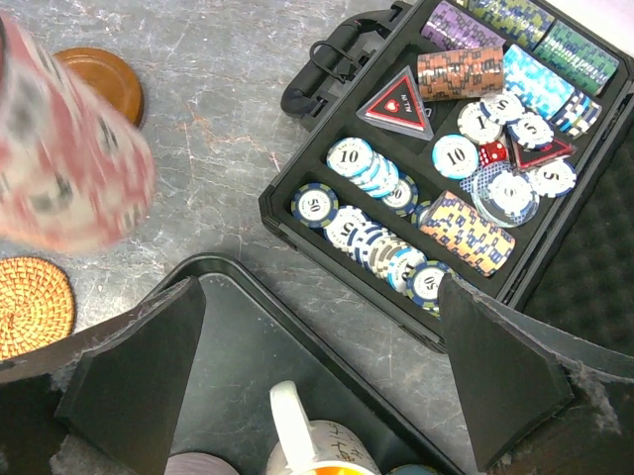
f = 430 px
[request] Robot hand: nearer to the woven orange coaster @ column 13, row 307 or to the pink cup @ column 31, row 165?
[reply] pink cup
